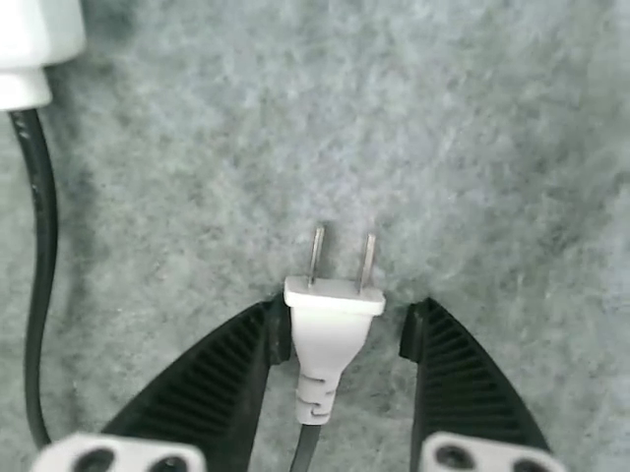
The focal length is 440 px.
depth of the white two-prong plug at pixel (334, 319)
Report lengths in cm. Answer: 11.3 centimetres.
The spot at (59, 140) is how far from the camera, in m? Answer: 0.097 metres.
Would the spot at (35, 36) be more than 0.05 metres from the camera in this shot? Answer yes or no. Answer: Yes.
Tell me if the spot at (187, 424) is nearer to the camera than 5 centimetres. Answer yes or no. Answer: No.
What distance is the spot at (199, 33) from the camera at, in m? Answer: 0.092 metres.
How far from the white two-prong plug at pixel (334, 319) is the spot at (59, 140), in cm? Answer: 7.5 centimetres.
